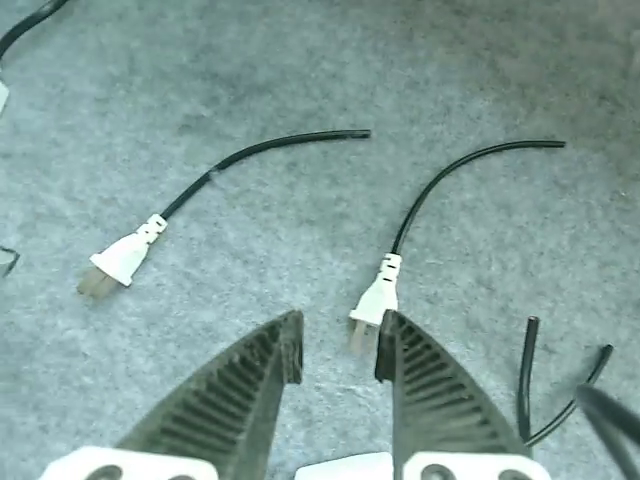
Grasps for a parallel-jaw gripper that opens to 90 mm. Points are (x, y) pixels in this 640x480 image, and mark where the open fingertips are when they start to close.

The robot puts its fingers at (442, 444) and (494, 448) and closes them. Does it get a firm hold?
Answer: No

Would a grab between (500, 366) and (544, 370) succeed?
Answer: Yes

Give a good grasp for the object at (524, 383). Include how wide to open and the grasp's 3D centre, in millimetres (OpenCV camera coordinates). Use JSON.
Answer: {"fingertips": [[496, 370], [548, 369]], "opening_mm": 26, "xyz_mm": [97, 66, 230]}

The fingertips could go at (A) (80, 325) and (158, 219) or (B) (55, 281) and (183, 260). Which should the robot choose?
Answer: B

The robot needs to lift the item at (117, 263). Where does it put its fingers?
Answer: [[129, 221], [165, 250]]

